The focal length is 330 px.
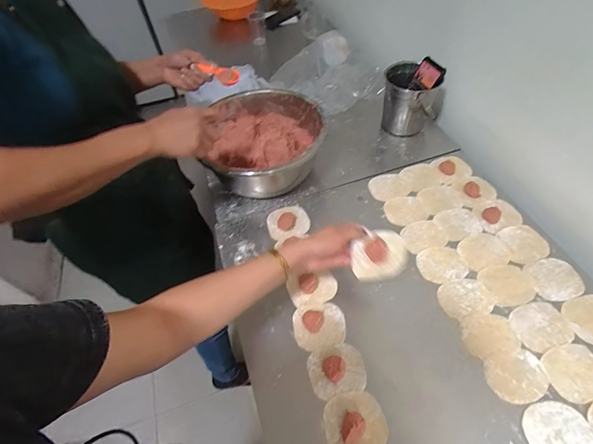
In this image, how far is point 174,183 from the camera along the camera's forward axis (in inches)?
26.28

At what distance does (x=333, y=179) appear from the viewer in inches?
29.46

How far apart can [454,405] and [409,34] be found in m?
0.933

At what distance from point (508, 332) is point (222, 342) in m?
0.747

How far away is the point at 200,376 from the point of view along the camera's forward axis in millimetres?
1182

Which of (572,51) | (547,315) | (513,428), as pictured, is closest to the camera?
(513,428)

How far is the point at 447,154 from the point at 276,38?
0.786 m

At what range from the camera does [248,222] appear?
0.683m

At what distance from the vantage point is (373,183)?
0.726m

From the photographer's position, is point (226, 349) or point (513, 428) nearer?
point (513, 428)

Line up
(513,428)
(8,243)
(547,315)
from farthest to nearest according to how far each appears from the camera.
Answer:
(8,243), (547,315), (513,428)

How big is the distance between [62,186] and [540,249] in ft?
2.536

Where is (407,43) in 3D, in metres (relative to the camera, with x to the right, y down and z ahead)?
(0.322, -0.520, 0.951)

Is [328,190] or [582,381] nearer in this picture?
[582,381]

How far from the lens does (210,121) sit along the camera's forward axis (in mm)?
535

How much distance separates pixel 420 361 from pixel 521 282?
0.235m

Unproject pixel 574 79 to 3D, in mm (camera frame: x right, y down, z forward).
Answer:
(726, -375, 854)

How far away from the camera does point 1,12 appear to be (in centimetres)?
46.7

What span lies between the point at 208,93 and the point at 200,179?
0.241 metres

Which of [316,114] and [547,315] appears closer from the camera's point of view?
[547,315]

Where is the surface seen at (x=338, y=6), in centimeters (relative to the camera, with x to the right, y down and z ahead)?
(11.9, -61.1, 92.3)

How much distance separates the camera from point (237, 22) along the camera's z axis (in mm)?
1192

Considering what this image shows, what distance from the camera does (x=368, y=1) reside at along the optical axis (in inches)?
35.65
